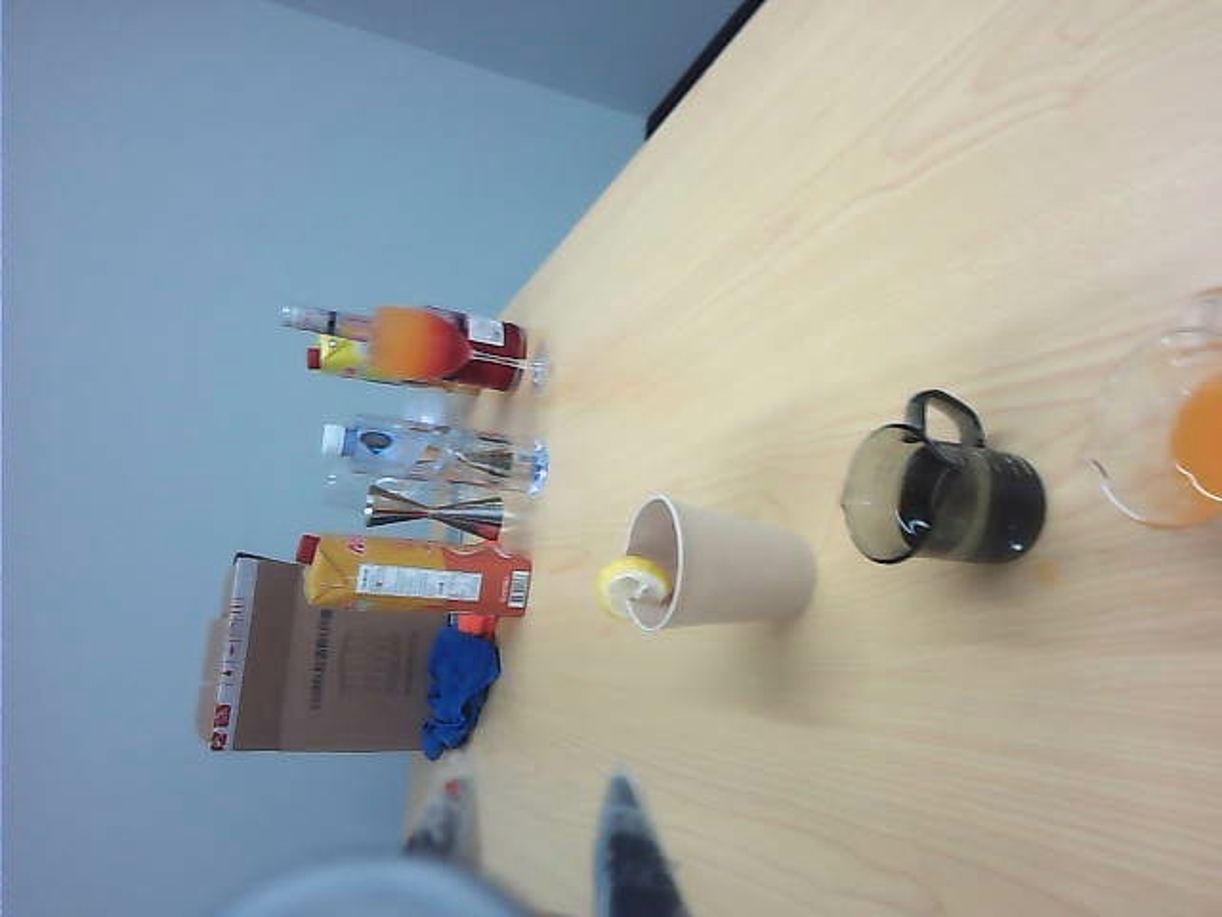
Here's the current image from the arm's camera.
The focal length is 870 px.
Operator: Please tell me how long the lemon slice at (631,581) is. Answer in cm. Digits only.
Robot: 4.2
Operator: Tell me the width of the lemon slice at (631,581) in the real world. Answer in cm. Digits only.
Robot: 2.7
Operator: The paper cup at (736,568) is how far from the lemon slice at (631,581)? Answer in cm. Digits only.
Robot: 6.7
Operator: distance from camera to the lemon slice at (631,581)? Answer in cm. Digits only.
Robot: 50.5
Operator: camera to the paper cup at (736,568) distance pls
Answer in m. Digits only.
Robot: 0.473
